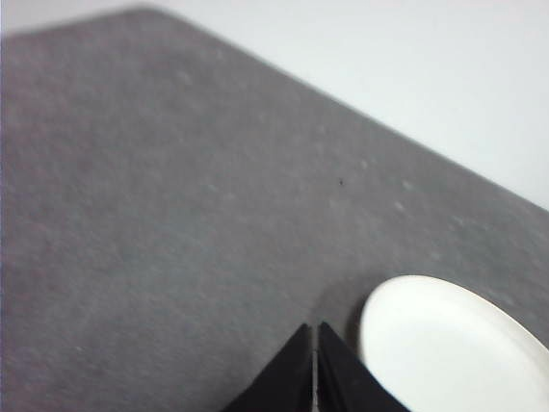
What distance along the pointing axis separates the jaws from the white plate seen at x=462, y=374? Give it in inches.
~6.4 inches
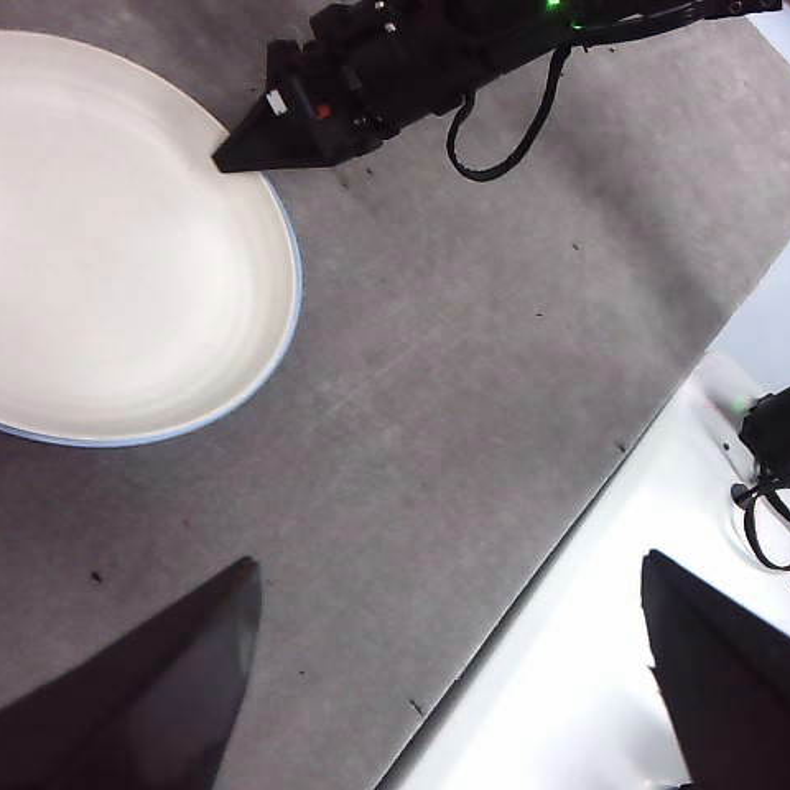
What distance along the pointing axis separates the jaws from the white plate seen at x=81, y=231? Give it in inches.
~9.9 inches
